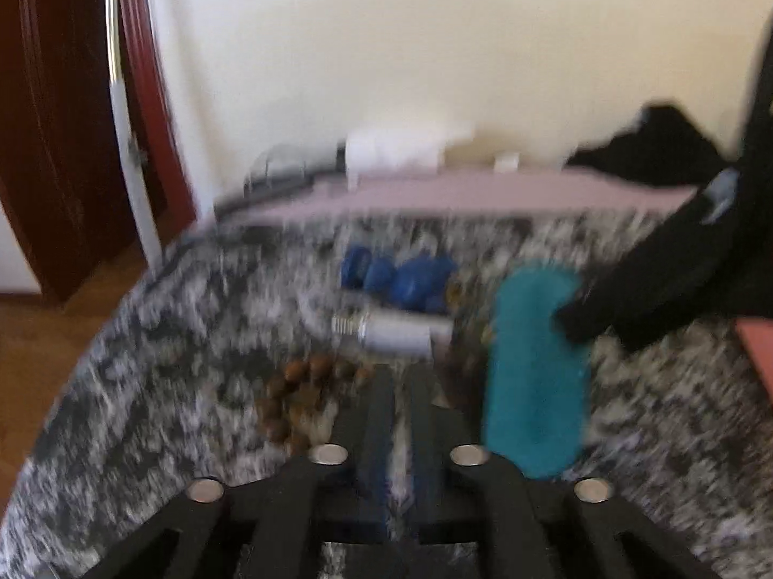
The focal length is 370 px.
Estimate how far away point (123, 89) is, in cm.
57.3
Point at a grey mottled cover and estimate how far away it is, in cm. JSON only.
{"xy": [155, 408], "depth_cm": 25.0}
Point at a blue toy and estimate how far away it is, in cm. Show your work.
Pixel: (415, 287)
Edge pixels: (341, 273), (446, 285)
Size in pixels = sqrt((446 - 341)^2 + (285 - 273)^2) = 106 px
Real size: about 9.8 cm
Depth = focal length * real size / size in pixels = 370 * 9.8 / 106 = 34.2 cm
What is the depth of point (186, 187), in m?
0.794
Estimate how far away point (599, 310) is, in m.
0.196
